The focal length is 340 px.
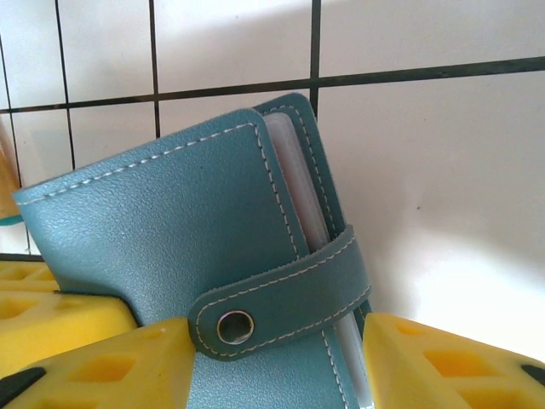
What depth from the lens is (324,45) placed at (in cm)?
13.2

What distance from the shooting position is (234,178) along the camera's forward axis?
79mm

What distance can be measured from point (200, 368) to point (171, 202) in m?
0.047

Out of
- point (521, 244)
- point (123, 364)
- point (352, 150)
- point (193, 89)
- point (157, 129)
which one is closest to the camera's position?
point (123, 364)

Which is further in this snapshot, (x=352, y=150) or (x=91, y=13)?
(x=91, y=13)

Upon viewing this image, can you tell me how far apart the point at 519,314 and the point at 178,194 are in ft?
0.380

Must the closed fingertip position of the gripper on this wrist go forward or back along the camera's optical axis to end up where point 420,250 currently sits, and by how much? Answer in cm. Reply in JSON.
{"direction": "forward", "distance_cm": 3.2}

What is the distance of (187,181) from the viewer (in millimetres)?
80

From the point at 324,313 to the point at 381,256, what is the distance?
5.8 centimetres

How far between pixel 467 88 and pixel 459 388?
0.304 ft

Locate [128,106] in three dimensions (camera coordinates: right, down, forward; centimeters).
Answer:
(-8.8, -6.2, 20.5)

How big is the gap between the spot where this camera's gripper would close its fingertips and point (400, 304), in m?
0.063

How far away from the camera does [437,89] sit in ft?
0.373

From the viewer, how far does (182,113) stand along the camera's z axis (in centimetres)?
18.1

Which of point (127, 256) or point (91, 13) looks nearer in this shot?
point (127, 256)

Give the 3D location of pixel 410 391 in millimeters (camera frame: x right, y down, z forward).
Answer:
(26, 34, 63)

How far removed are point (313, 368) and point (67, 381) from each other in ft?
0.189

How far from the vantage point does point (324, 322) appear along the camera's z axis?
85 mm

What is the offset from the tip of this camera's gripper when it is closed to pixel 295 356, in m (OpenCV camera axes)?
(0.004, 0.005, -0.004)

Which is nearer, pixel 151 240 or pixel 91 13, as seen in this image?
pixel 151 240

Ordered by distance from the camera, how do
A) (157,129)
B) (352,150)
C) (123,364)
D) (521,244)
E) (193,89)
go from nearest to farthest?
(123,364), (521,244), (352,150), (193,89), (157,129)

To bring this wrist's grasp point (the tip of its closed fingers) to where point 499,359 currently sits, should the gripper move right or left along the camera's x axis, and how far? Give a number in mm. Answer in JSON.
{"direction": "right", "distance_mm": 41}

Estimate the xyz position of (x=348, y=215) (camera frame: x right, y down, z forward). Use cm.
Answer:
(3.1, 0.3, 13.9)

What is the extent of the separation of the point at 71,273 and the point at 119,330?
2.0 cm

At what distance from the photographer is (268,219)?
8.2 cm

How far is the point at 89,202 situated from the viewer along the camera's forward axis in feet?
0.268

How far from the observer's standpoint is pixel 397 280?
132 millimetres
